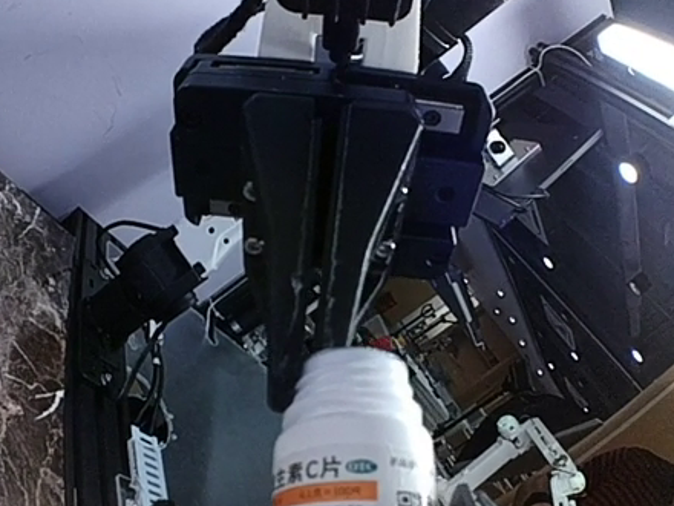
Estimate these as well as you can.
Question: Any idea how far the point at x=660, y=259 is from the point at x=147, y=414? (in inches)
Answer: 167.0 inches.

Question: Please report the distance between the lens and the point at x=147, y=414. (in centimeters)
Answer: 53.6 centimeters.

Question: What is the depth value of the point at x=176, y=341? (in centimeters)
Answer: 71.8 centimeters.

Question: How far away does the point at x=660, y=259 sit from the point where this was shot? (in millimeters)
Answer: 3702 millimeters.

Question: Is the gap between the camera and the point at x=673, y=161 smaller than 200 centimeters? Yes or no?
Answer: No.

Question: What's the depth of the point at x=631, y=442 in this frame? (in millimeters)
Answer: 2100 millimeters.

